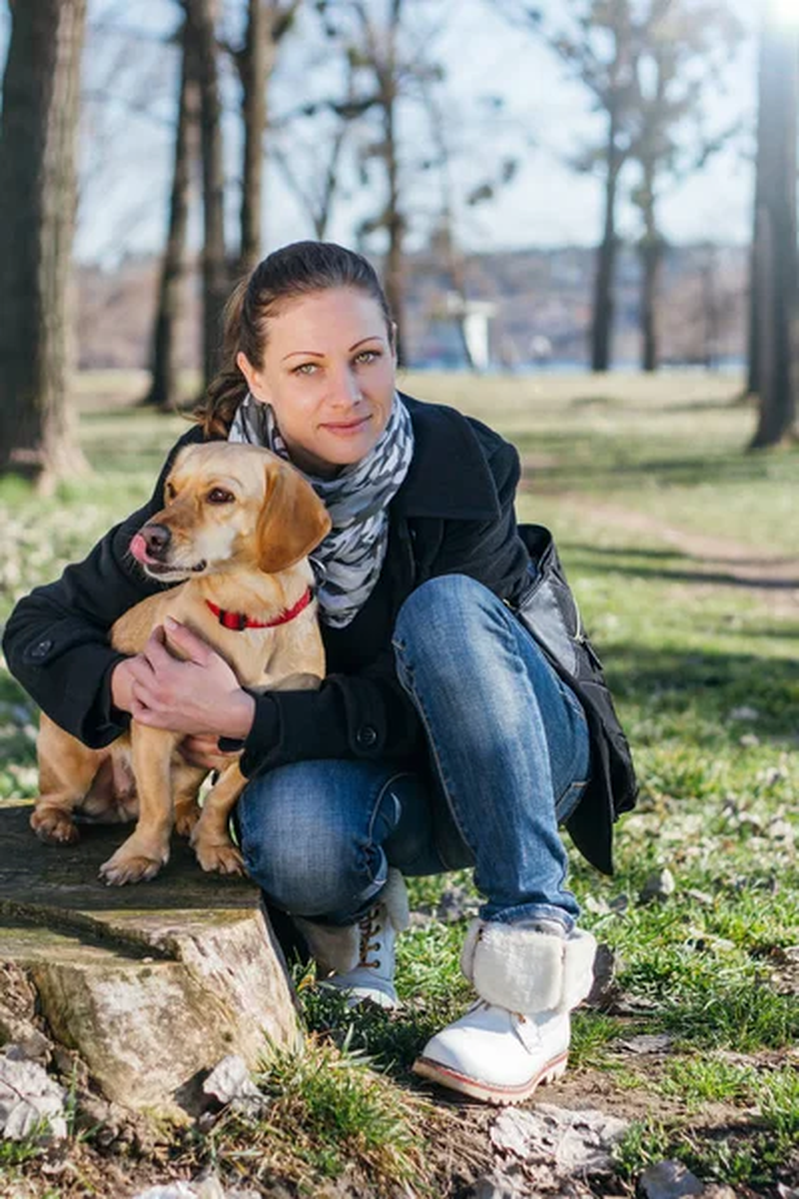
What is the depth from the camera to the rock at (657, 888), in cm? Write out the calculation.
Edge pixels: (639, 892), (674, 891)
True size across the view: about 11.0 cm
Apparent size = sqrt((674 - 639)^2 + (892 - 891)^2) = 35 px
Focal length: about 1460 px
Distance = focal length * true size / apparent size = 1460 * 11.0 / 35 = 458.9 cm
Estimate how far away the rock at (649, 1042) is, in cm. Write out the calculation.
Edge pixels: (619, 1046), (673, 1042)
True size across the view: about 12.9 cm
Apparent size = sqrt((673 - 619)^2 + (1046 - 1042)^2) = 54 px
Distance = focal length * true size / apparent size = 1460 * 12.9 / 54 = 348.8 cm
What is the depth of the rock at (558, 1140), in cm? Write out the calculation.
Edge pixels: (489, 1132), (619, 1147)
True size across the view: about 26.5 cm
Apparent size = sqrt((619 - 489)^2 + (1147 - 1132)^2) = 131 px
Distance = focal length * true size / apparent size = 1460 * 26.5 / 131 = 295.3 cm
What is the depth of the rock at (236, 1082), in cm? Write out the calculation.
Edge pixels: (202, 1092), (261, 1092)
True size across the view: about 11.3 cm
Apparent size = 261 - 202 = 59 px
Distance = focal length * true size / apparent size = 1460 * 11.3 / 59 = 279.6 cm
